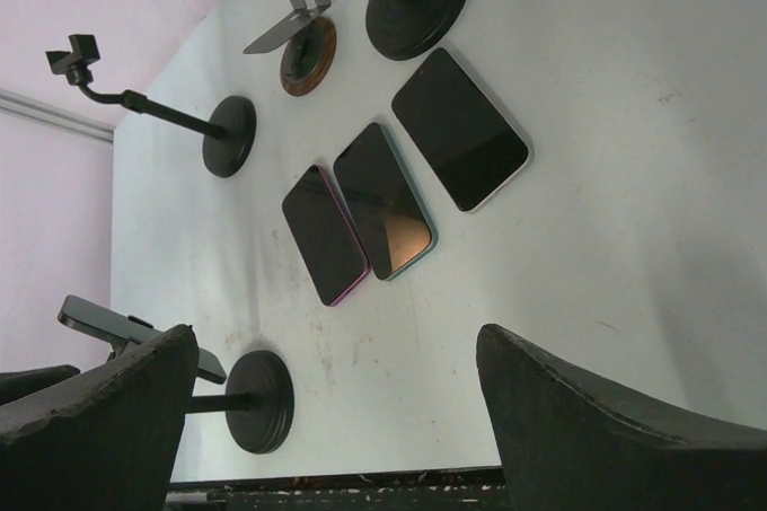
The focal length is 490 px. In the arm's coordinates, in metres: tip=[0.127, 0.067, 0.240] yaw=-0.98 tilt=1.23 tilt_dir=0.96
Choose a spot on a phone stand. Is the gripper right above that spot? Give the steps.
Phone stand: at (407, 23)
Where the gripper would land: (600, 344)
Error right in the image ~ -0.132 m
Error up in the image ~ 0.300 m
Image right, in the arm's axes = (cos(yaw), sin(yaw)) = (cos(-0.98), sin(-0.98)) = (0.557, -0.830)
Image up, in the arm's axes = (-sin(yaw), cos(yaw)) = (0.830, 0.557)
Move = error right * image right + error up * image up = -0.132 * (0.557, -0.830) + 0.300 * (0.830, 0.557) = (0.175, 0.277) m
Goal = tip + move = (0.127, 0.067) + (0.175, 0.277) = (0.302, 0.344) m
Distance to move = sqrt(0.175**2 + 0.277**2) = 0.328 m
Lined up (within 0.02 m)? 0.328 >= 0.02, so no
